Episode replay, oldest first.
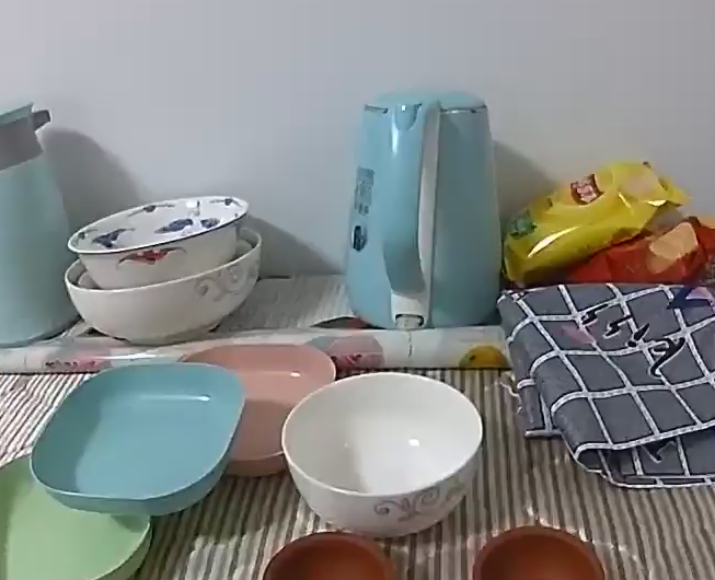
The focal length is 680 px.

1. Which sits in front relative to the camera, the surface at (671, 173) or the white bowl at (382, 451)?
The white bowl at (382, 451), I think.
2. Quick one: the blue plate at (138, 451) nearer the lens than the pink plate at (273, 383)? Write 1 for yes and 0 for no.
1
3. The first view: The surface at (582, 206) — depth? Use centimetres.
It's 60.1 centimeters away.
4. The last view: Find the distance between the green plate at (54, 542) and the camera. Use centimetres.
I'd estimate 40.5 centimeters.
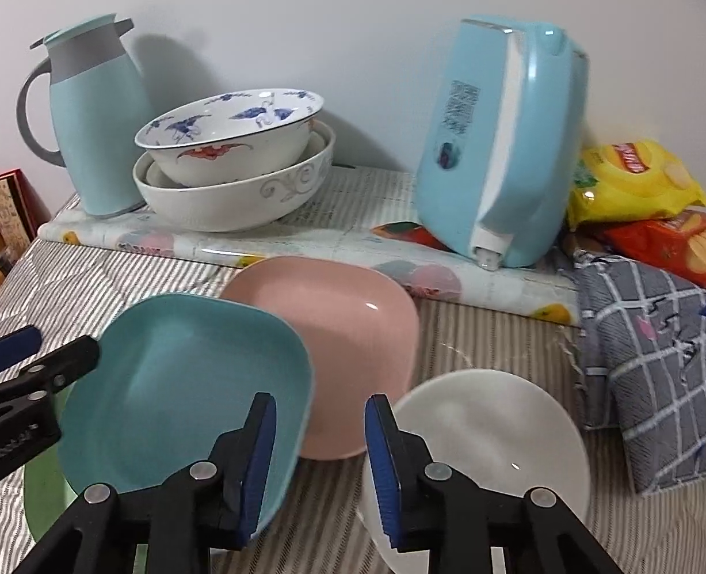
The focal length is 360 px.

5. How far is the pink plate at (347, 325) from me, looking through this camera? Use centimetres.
26.3 centimeters or so.
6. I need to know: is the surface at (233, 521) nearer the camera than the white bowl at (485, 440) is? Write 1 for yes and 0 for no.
1
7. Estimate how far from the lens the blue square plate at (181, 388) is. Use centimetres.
18.5 centimeters.
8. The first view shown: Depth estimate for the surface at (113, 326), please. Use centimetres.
About 57.6 centimeters from the camera.
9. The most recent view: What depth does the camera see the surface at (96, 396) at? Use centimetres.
The depth is 16.3 centimeters.
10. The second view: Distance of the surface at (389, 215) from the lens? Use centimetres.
It's 34.7 centimeters away.
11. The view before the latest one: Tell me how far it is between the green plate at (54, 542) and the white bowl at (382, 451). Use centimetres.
Approximately 23.8 centimeters.
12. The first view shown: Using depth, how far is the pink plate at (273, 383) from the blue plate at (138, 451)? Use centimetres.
Approximately 14.1 centimeters.
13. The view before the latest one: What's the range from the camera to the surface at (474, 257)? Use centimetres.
Estimated at 57.1 centimeters.
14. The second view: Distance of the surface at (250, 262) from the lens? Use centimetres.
I'd estimate 28.0 centimeters.
